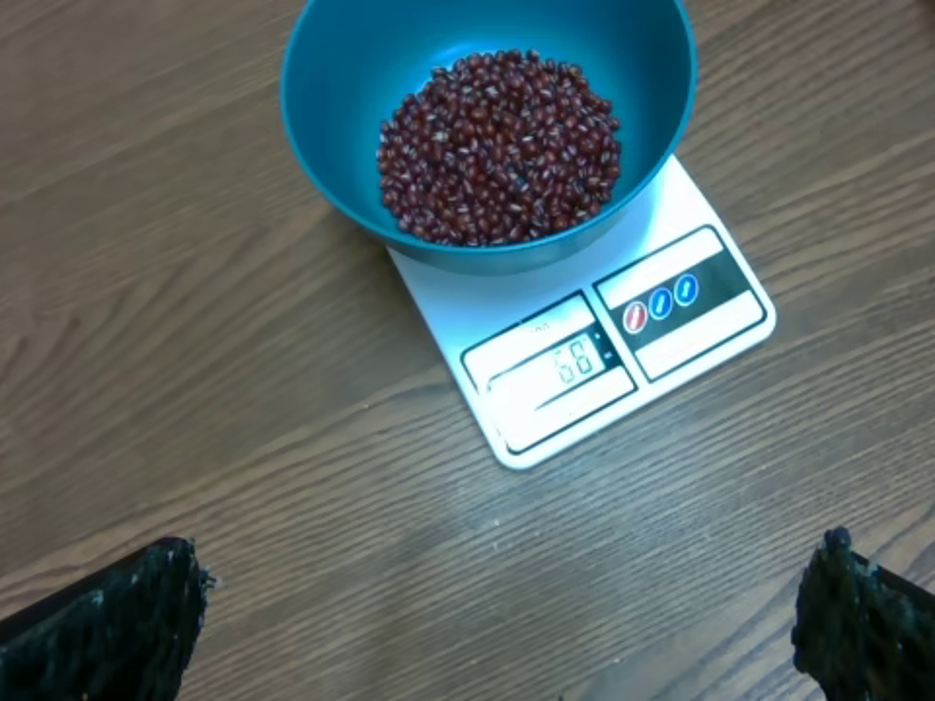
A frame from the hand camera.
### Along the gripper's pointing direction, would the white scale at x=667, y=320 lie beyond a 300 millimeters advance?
no

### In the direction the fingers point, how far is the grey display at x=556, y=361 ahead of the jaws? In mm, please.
198

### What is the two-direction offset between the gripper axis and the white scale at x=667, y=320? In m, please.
0.08 to the right and 0.05 down

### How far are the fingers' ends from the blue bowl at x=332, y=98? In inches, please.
10

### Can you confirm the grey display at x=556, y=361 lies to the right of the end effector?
yes

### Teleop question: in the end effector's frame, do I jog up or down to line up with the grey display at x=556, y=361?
down

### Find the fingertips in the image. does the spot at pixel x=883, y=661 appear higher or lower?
lower

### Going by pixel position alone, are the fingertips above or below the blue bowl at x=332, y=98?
below

